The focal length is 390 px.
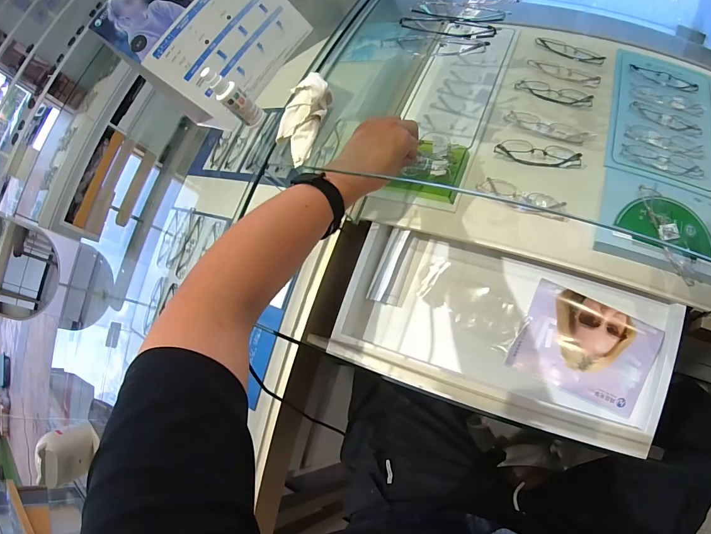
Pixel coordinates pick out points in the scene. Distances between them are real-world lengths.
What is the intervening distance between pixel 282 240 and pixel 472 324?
0.34m

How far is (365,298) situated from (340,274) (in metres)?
0.06

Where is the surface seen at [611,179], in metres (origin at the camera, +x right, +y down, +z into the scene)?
(0.360, -0.141, 0.463)

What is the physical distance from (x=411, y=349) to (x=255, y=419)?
0.981ft

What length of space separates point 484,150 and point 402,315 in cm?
30.0

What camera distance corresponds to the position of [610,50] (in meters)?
0.53

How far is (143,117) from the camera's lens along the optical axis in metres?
1.86

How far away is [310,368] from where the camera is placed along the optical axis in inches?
25.43

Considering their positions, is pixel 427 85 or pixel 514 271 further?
pixel 427 85

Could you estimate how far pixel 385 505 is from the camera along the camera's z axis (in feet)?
1.58

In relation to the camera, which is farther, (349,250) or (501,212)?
(349,250)

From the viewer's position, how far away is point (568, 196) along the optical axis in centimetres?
49.7

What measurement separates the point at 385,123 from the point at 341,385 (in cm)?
52.2

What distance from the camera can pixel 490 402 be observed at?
0.49m

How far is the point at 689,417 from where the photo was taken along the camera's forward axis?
1.480 feet

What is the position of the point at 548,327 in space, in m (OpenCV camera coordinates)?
(0.280, 0.086, 0.511)

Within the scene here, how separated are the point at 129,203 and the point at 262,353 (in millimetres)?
2307

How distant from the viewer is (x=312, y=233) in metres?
0.40

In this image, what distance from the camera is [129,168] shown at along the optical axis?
2.33 metres

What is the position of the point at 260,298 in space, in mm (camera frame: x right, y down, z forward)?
(-85, 26, 335)
